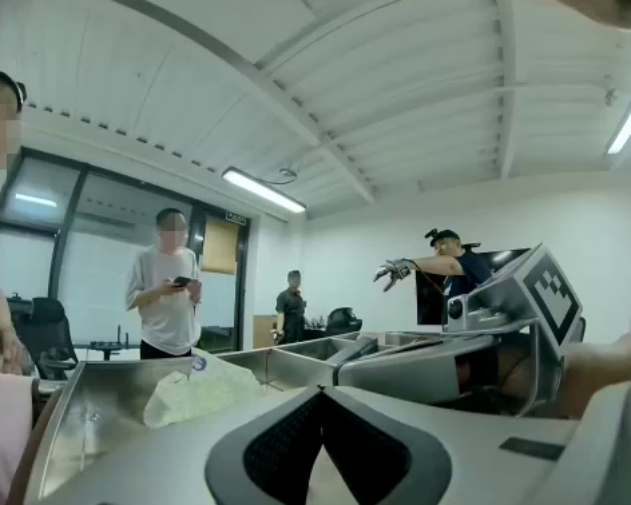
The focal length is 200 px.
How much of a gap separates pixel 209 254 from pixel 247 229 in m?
0.797

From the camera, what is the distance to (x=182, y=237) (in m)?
1.189

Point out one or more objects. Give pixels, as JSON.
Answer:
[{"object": "packet", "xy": [199, 393]}]

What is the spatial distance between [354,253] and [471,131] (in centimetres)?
217.8

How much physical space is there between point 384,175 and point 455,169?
98.7 cm

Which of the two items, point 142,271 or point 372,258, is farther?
point 372,258

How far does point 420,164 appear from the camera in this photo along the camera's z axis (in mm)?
2431

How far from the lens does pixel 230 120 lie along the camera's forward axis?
6.106ft

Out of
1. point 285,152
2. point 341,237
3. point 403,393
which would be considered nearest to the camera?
point 403,393

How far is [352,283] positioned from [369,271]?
0.319 meters

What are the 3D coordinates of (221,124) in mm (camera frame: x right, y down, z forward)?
(-971, -1347, 1889)

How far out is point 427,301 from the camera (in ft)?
7.222

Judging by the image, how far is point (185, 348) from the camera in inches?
42.01

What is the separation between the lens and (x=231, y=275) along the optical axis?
118.38 inches

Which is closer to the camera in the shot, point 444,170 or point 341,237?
point 444,170

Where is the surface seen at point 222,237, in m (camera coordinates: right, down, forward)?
(-1.420, -0.261, 2.994)

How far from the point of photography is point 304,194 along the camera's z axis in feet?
10.972

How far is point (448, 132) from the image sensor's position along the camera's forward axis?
1820mm
